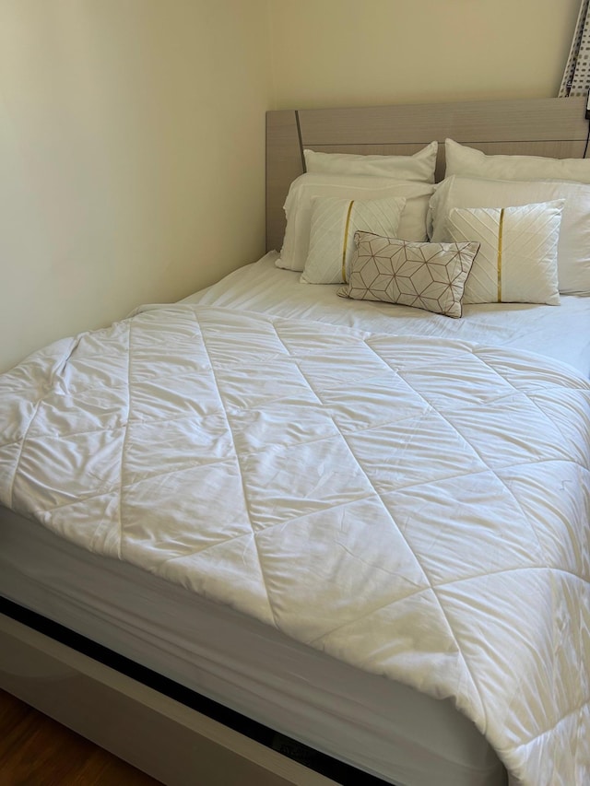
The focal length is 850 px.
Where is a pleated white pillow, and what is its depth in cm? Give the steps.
Pixel: (511, 252)
Endpoints: (466, 207), (559, 302)
Span in the image = √((559 - 466)² + (302 - 207)²) = 133 px
Real span ≈ 51.2 cm
Distance from the camera = focal length · real span / span in the image = 850 · 51.2 / 133 = 327.2 cm
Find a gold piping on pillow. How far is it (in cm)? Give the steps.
Pixel: (346, 243)
Endpoints: (343, 281), (353, 199)
Span in the image = √((353 - 343)² + (281 - 199)²) = 83 px
Real span ≈ 35.0 cm
Distance from the camera = focal length · real span / span in the image = 850 · 35.0 / 83 = 358.4 cm
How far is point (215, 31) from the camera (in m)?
3.82
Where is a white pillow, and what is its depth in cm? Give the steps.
Pixel: (348, 191)
Endpoints: (288, 220), (433, 191)
Span in the image = √((433 - 288)² + (220 - 191)²) = 148 px
Real span ≈ 66.9 cm
Distance from the camera = focal length · real span / span in the image = 850 · 66.9 / 148 = 384.2 cm
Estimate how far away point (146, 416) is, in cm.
269.2
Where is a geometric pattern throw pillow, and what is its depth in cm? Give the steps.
Pixel: (409, 273)
Endpoints: (350, 267), (466, 276)
Span in the image = √((466 - 350)² + (276 - 267)²) = 116 px
Real span ≈ 45.5 cm
Distance from the camera = focal length · real span / span in the image = 850 · 45.5 / 116 = 333.4 cm
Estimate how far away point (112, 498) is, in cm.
237.3
